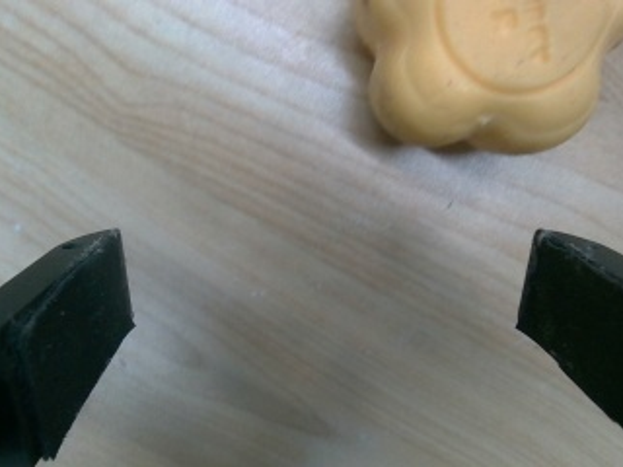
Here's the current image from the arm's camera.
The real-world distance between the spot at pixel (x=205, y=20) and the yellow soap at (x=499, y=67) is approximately 3 inches.
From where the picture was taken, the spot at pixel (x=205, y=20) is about 5 inches away.
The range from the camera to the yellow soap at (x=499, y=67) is 4 inches.
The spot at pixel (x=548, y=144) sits 4 inches from the camera.
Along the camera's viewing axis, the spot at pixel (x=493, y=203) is 5 inches out.
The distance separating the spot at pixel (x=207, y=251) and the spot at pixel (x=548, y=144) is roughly 4 inches.
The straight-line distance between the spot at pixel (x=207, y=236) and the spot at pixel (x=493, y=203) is 3 inches.
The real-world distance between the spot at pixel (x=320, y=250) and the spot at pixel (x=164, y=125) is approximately 2 inches.
